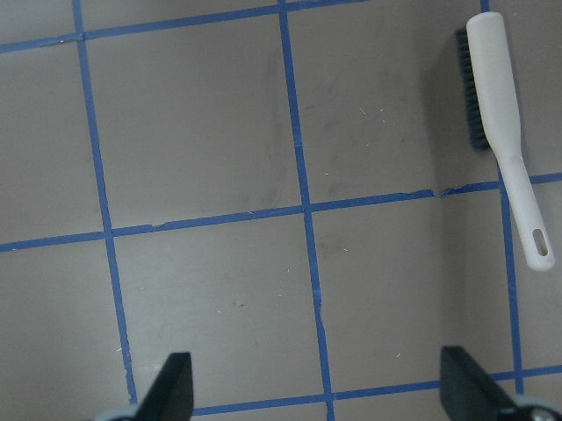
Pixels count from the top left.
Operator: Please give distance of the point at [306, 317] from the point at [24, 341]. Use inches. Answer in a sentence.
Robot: The point at [24, 341] lies at a distance from the point at [306, 317] of about 14.0 inches.
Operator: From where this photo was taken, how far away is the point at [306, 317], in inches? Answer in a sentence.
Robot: Looking through the camera, the point at [306, 317] is about 19.8 inches away.
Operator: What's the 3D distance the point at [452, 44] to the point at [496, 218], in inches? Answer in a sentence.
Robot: The distance separating the point at [452, 44] and the point at [496, 218] is roughly 8.4 inches.
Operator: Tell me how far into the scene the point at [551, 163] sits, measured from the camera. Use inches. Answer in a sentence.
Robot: The distance from the camera to the point at [551, 163] is 19.1 inches.
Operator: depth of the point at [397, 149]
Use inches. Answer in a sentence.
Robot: As far as I can tell, the point at [397, 149] is 19.1 inches from the camera.
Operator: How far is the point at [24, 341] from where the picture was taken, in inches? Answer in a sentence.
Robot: In this image, the depth of the point at [24, 341] is roughly 20.0 inches.
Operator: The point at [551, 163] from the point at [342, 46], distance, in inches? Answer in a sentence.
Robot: The distance from the point at [551, 163] to the point at [342, 46] is 11.2 inches.
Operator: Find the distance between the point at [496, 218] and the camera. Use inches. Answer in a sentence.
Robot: The point at [496, 218] is at a depth of 19.3 inches.
